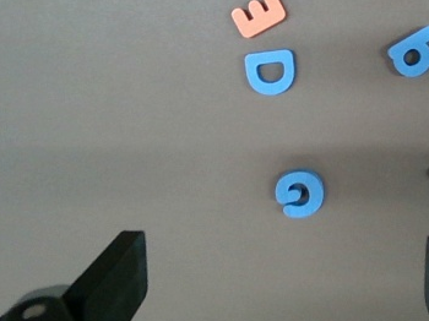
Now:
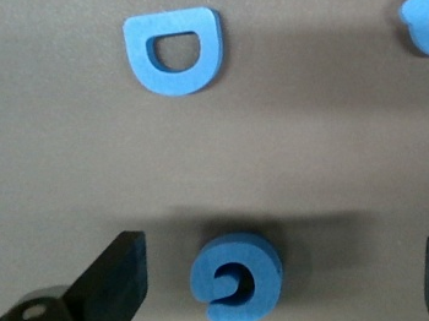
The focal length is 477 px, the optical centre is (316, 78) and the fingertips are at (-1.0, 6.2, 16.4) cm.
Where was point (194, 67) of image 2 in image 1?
[280, 80]
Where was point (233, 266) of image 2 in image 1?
[298, 185]
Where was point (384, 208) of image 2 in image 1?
[379, 156]
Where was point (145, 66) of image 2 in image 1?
[255, 79]
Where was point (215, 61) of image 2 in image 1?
[291, 77]
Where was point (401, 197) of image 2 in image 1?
[388, 150]
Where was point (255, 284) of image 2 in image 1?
[309, 195]
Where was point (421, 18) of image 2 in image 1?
[398, 56]
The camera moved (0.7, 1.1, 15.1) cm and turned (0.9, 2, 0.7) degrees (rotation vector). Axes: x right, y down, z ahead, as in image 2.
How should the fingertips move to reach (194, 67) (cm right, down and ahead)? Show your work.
In image 1: (280, 80)
Lens distortion: small
Without the rotation = (280, 80) rotated by (-0.9, -2, -0.7) degrees = (263, 88)
Shift in x = 263 - 194 = 69 px
Pixels from centre = 263 - 316 = -53 px
Depth = (focal length * move right - pixels from centre * move ahead) / shift = (477 * 0.7 - (-53) * 15.1) / 69 = (333.9 - (-800.3)) / 69 = 1134.2 / 69 = 16.4 cm
Right of the camera = (x - centre x) * depth / focal length = (194 - 316) * 16.4 / 477 = -4.2 cm
Down from the camera = (y - centre y) * depth / focal length = (67 - 78) * 16.4 / 477 = -0.4 cm
Offset = (right, down, depth) - fingertips = (-4.2, -0.4, 16.4) - (-1.0, 6.2, 16.4) = (-3.2, -6.6, 0.0) cm
Between the fingers? no
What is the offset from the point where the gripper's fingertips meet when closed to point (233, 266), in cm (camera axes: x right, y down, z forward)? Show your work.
In image 1: (298, 185)
Lens distortion: small
Without the rotation = (298, 185) rotated by (-0.9, -2, -0.7) degrees = (283, 193)
Shift in y = 193 - 266 = -73 px
Pixels from centre = 193 - 78 = 115 px
Depth = (focal length * move down - pixels from centre * move ahead) / shift = (477 * 1.1 - 115 * 15.1) / (-73) = (524.7 - 1736.5) / (-73) = -1211.8 / (-73) = 16.6 cm
Right of the camera = (x - centre x) * depth / focal length = (233 - 316) * 16.6 / 477 = -2.9 cm
Down from the camera = (y - centre y) * depth / focal length = (266 - 78) * 16.6 / 477 = 6.5 cm
Offset = (right, down, depth) - fingertips = (-2.9, 6.5, 16.6) - (-1.0, 6.2, 16.4) = (-1.9, 0.3, 0.2) cm
Between the fingers? yes
